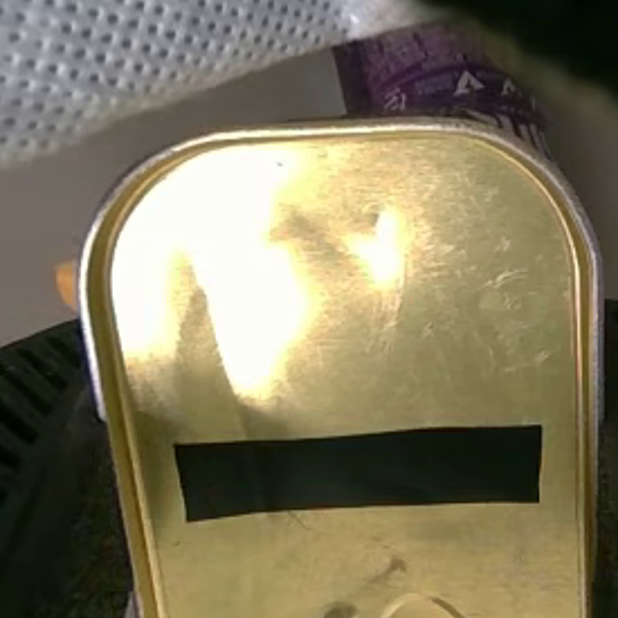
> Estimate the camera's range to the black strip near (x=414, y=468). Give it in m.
Roughly 0.097 meters.
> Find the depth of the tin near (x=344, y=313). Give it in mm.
Roughly 94 millimeters.
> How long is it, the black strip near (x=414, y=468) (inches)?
Roughly 1.6 inches.
